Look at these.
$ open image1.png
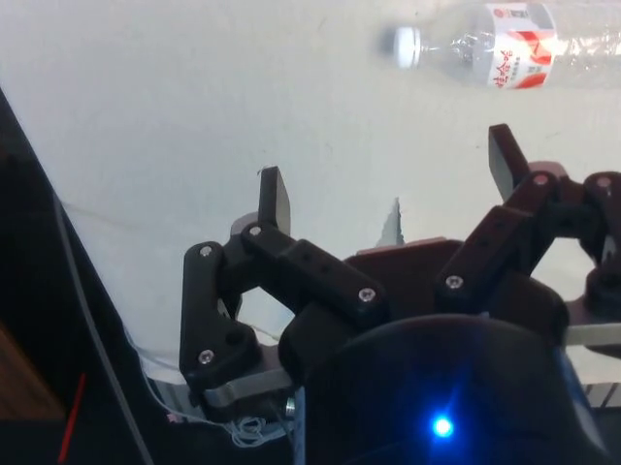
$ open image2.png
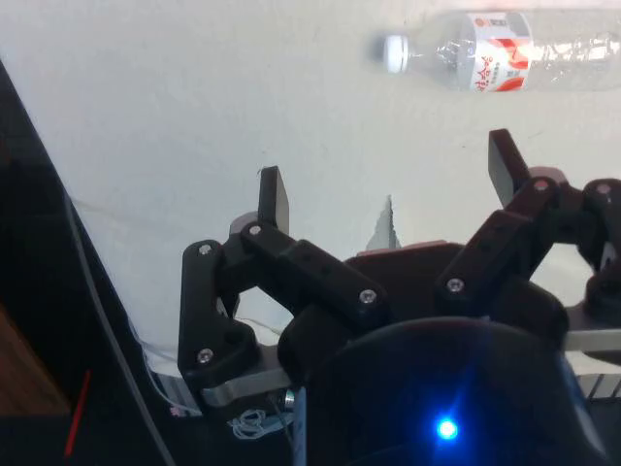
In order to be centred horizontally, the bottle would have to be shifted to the left.
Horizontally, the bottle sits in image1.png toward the right.
